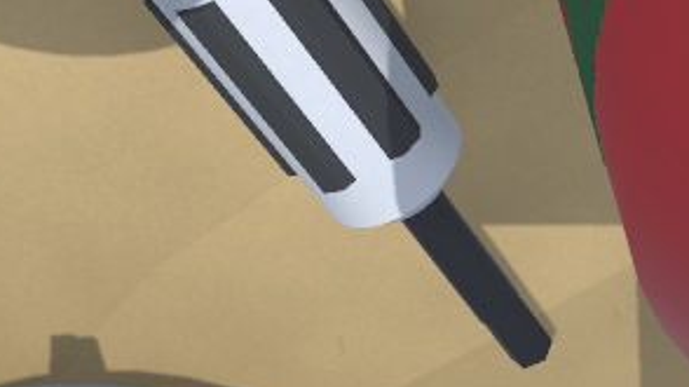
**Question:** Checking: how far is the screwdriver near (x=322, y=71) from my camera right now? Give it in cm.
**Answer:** Looks like 13.7 cm.

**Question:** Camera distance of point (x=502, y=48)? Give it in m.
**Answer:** That's 0.157 m.

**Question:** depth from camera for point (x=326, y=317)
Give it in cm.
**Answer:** Estimated at 18.4 cm.

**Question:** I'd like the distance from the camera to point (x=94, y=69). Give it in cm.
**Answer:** I'd say 15.7 cm.

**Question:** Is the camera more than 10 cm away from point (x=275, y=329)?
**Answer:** yes

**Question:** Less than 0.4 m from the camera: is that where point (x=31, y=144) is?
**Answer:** yes

